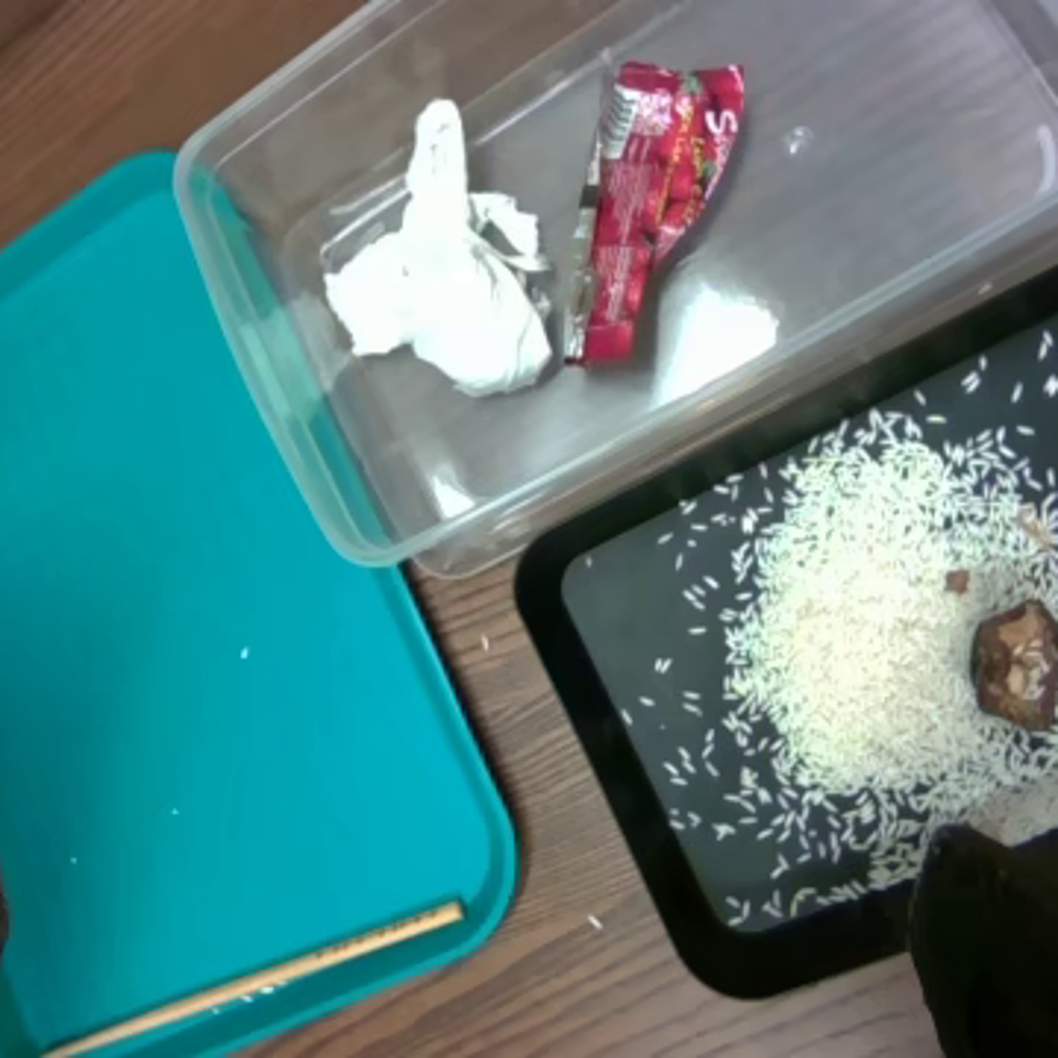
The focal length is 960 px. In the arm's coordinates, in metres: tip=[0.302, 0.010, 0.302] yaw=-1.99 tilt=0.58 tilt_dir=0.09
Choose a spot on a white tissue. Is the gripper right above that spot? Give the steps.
White tissue: at (424, 292)
Spot straight below the gripper: (686, 661)
Offset right in the picture ≈ -0.100 m
Offset up in the picture ≈ 0.150 m
Picture right, in the arm's axes = (cos(yaw), sin(yaw)) = (cos(-1.99), sin(-1.99)) = (-0.407, -0.913)
Picture up, in the arm's axes = (-sin(yaw), cos(yaw)) = (0.913, -0.407)
Move = offset right × picture right + offset up × picture up = -0.100 × (-0.407, -0.913) + 0.150 × (0.913, -0.407) = (0.178, 0.030) m
Target = tip + move = (0.302, 0.010) + (0.178, 0.030) = (0.480, 0.040) m
Length of the move = √(0.178² + 0.030²) = 0.181 m
Lined up (within 0.02 m)? 0.181 ≥ 0.02, so no
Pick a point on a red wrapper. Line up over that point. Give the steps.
Red wrapper: at (674, 113)
Spot straight below the gripper: (686, 661)
Offset right in the picture ≈ 0.000 m
Offset up in the picture ≈ 0.218 m
Picture right, in the arm's axes = (cos(yaw), sin(yaw)) = (cos(-1.99), sin(-1.99)) = (-0.407, -0.913)
Picture up, in the arm's axes = (-sin(yaw), cos(yaw)) = (0.913, -0.407)
Move = offset right × picture right + offset up × picture up = 0.000 × (-0.407, -0.913) + 0.218 × (0.913, -0.407) = (0.199, -0.089) m
Target = tip + move = (0.302, 0.010) + (0.199, -0.089) = (0.501, -0.079) m
Length of the move = √(0.199² + (-0.089)²) = 0.218 m
Already lined up (within 0.02 m)? 0.218 ≥ 0.02, so no
